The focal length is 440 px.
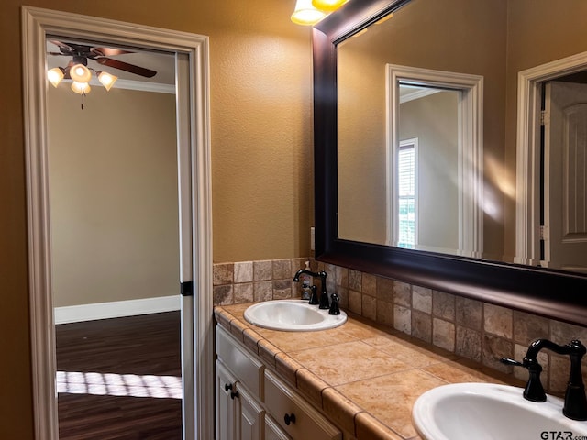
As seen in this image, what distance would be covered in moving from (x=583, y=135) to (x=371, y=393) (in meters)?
0.81

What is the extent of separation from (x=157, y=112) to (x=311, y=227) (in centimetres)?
351

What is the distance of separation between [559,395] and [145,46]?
191cm

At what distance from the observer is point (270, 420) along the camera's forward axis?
1441mm

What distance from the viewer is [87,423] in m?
2.61

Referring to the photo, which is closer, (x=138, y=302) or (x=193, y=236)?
(x=193, y=236)

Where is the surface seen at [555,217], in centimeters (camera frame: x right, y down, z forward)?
(66, -1, 110)

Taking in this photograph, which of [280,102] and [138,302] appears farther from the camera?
[138,302]

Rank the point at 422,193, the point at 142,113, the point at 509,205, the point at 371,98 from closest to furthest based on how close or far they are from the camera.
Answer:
the point at 509,205 < the point at 422,193 < the point at 371,98 < the point at 142,113

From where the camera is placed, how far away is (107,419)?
8.75ft

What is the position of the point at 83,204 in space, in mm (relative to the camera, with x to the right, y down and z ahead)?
(-2280, -164, 4715)

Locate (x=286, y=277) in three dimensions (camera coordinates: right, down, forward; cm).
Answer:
(-3, 29, 217)

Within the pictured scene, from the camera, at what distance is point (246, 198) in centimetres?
208

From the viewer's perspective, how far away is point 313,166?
2.20m

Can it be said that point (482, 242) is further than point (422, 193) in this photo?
No

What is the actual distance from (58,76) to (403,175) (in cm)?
306

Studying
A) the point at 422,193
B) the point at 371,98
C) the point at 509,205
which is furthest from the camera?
the point at 371,98

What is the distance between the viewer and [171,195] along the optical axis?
16.9ft

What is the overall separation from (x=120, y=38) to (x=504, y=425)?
75.0 inches

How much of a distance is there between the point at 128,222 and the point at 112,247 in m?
0.33

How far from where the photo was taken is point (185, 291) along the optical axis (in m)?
2.00

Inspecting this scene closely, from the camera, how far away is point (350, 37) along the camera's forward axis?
195 centimetres

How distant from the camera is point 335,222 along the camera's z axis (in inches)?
81.0
